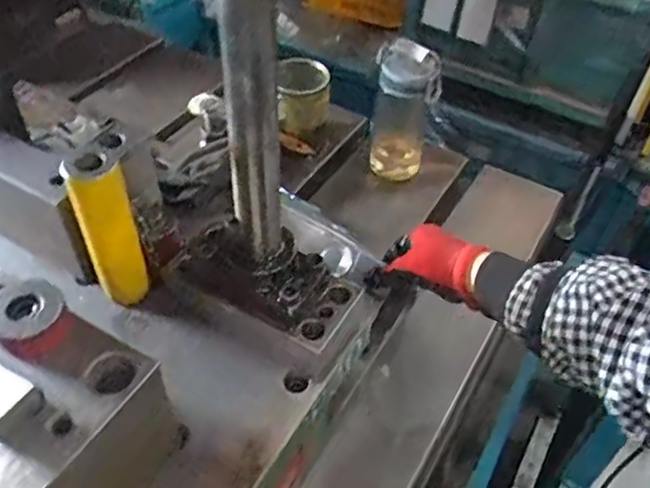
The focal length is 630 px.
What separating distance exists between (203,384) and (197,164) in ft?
1.15

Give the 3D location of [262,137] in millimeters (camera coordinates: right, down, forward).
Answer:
(-39, -66, 394)

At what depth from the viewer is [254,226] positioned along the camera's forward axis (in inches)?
17.43

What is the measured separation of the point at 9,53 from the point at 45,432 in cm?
103.8

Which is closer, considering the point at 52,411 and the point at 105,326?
the point at 52,411

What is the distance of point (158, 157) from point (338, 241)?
266mm

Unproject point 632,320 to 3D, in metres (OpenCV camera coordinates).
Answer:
(0.200, 0.050, 0.411)

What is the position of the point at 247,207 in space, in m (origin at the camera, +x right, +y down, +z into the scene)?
(-0.053, -0.025, 0.432)

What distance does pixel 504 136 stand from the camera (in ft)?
6.13

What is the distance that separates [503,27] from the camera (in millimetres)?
1524

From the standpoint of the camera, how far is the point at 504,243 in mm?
1126

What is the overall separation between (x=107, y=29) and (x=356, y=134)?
55.9 cm

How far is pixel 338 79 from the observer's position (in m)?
2.31

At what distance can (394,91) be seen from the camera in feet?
2.54

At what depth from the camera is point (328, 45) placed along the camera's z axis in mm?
2197

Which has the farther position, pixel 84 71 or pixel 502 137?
pixel 502 137

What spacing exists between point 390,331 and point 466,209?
1.604 ft

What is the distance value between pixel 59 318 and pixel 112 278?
131 millimetres

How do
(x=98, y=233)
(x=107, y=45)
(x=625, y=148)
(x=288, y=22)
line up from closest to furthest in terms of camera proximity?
1. (x=98, y=233)
2. (x=625, y=148)
3. (x=107, y=45)
4. (x=288, y=22)

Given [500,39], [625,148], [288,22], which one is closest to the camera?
[625,148]

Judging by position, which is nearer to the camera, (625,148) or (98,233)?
(98,233)

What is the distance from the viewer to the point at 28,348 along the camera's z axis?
1.242 feet

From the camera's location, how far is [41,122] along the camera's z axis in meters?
0.83
